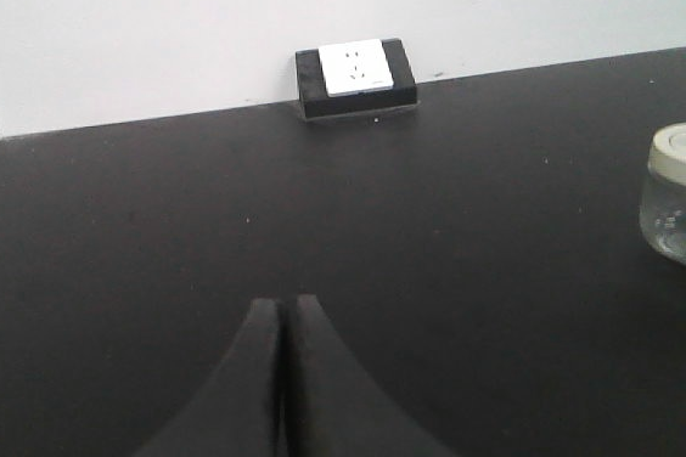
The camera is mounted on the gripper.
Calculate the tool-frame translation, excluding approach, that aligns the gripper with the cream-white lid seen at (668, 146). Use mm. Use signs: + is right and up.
(+256, -51)
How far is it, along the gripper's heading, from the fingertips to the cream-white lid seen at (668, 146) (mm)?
273
